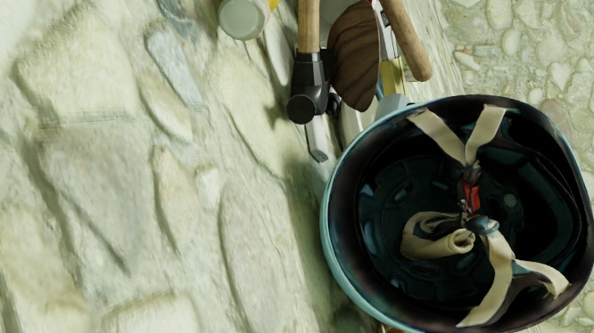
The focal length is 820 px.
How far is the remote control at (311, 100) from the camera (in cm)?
84.7
